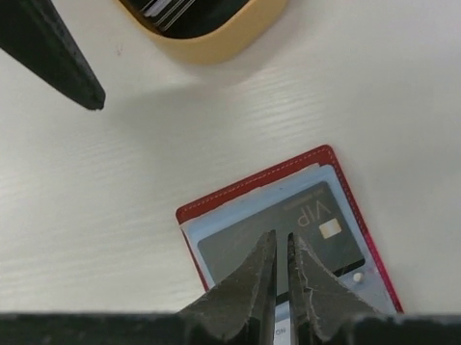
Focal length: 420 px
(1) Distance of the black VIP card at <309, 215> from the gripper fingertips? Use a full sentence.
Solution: The distance separating the black VIP card at <309, 215> from the fingertips is 9.7 centimetres.
